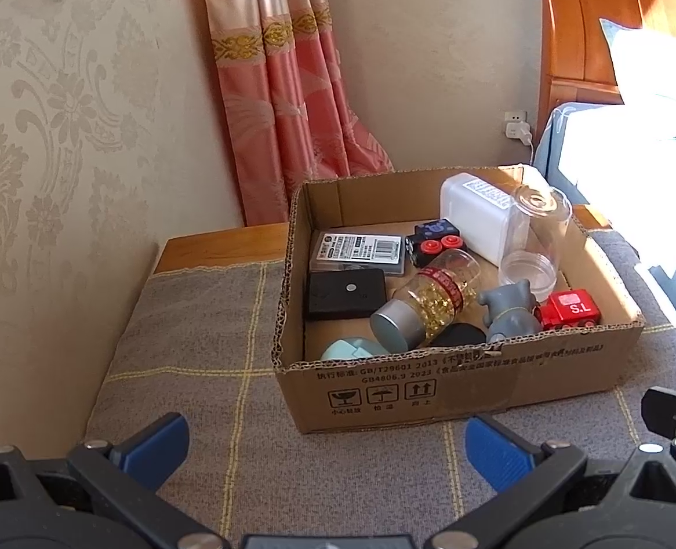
Q: What depth does the camera see the surface at (374, 62) at (m)? A rough figure will do. Use a full sentence.
A: The distance from the camera to the surface at (374, 62) comes out to 1.28 meters.
Q: So how far away from us is the surface at (647, 175) in this picture (m)? A rough figure will do. Use a full sentence.
A: The camera is separated from the surface at (647, 175) by 0.78 meters.
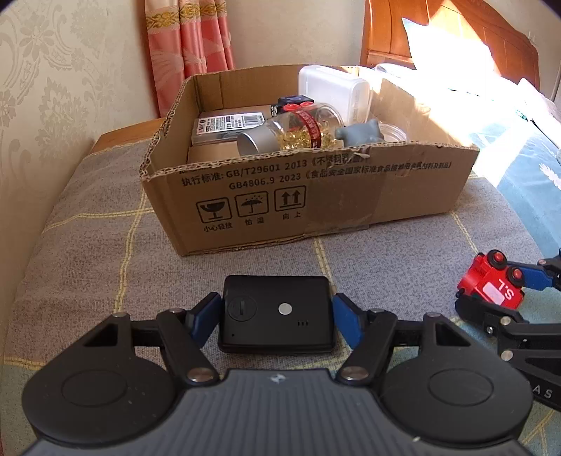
Q: What depth does the camera see the surface at (159, 351) at (m)? A rough figure will do. Use a full sentence.
A: The distance from the camera to the surface at (159, 351) comes out to 0.14 meters.
Q: So how far away from us is the surface at (324, 194) in this picture (m)? A rough figure will do. Use a full sentence.
A: The camera is separated from the surface at (324, 194) by 0.17 meters.
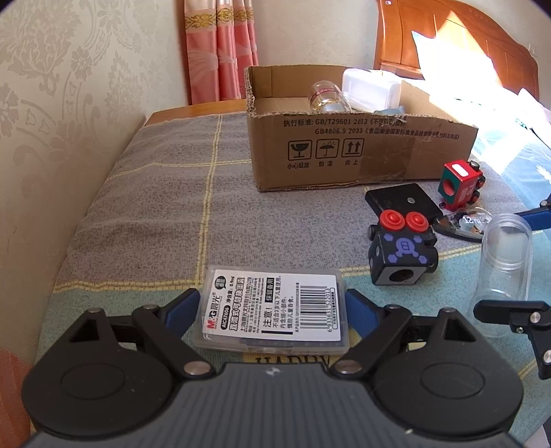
Q: What depth does the camera see the surface at (193, 97) at (m)? A rough figure will do. Use a full sentence.
A: The distance from the camera to the surface at (193, 97) comes out to 0.77 meters.
Q: So how far away from us is the surface at (237, 134) in this picture (m)? A rough figure will do. Use a full sentence.
A: The camera is separated from the surface at (237, 134) by 0.32 meters.
